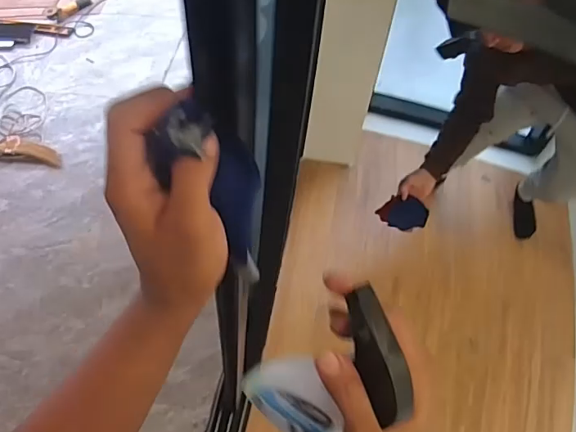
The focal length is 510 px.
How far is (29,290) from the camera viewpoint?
164.5 cm

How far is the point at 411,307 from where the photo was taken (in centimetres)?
161.1

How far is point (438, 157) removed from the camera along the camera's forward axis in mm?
1408

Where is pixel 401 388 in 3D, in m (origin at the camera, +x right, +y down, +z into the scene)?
(0.074, 0.104, 0.297)

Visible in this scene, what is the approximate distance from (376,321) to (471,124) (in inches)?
47.05

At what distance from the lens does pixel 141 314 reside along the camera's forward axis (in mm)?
303

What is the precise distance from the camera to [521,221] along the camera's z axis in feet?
5.841

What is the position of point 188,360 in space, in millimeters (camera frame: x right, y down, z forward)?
(-315, 467, 1562)

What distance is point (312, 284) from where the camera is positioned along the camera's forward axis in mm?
1562

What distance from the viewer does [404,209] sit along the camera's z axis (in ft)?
4.669

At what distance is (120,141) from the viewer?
265 mm

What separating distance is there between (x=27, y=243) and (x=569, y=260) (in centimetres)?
212.7

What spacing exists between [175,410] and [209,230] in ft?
4.523

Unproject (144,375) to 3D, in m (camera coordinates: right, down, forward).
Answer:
(-0.094, 0.106, 0.314)

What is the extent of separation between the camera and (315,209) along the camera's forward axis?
5.766 feet
